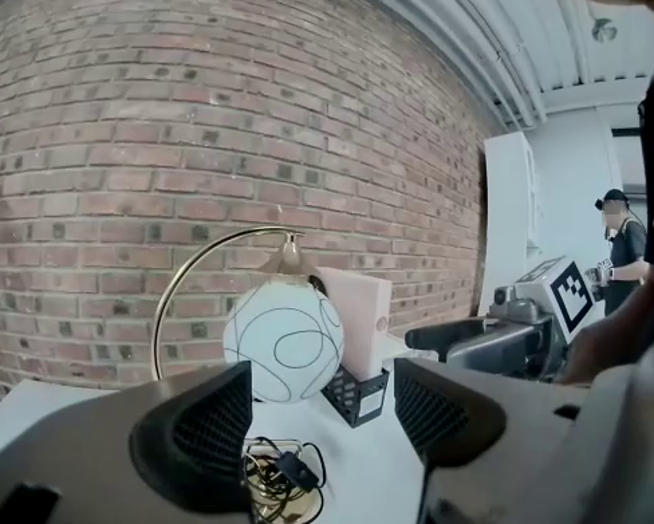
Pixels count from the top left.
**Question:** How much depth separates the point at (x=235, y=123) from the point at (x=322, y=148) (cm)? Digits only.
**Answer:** 12.3

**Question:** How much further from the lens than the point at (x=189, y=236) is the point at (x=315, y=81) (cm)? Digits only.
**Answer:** 10.1

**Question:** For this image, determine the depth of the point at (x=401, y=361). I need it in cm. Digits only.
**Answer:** 8.5

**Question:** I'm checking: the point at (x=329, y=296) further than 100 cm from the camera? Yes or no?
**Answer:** No.

